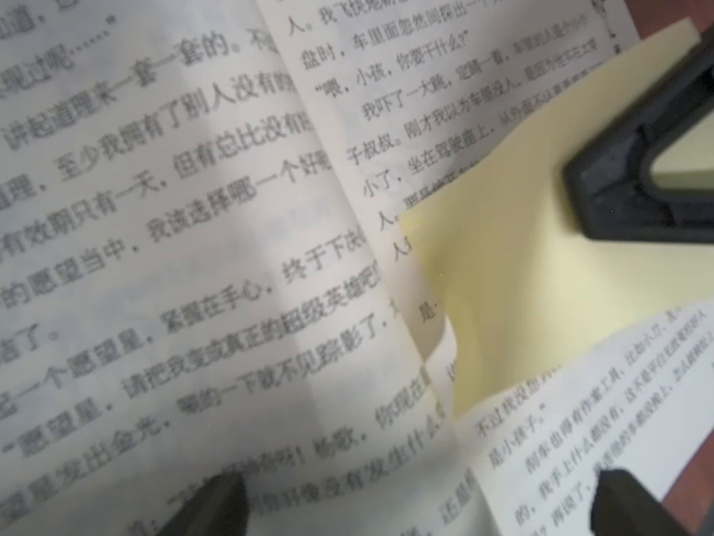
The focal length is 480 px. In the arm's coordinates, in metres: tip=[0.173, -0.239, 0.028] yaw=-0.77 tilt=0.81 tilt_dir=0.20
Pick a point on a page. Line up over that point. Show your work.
Page: at (67, 301)
Spot straight below the gripper: (373, 447)
Offset right in the image ≈ -0.062 m
Offset up in the image ≈ 0.033 m
Image right, in the arm's axes = (cos(yaw), sin(yaw)) = (cos(-0.77), sin(-0.77)) = (0.718, -0.696)
Image up, in the arm's axes = (-sin(yaw), cos(yaw)) = (0.696, 0.718)
Move = offset right · image right + offset up · image up = -0.062 · (0.718, -0.696) + 0.033 · (0.696, 0.718) = (-0.022, 0.067) m
Target = tip + move = (0.173, -0.239) + (-0.022, 0.067) = (0.151, -0.172) m
Distance to move = √((-0.022)² + 0.067²) = 0.071 m
Lined up already (within 0.02 m)? 0.071 ≥ 0.02, so no
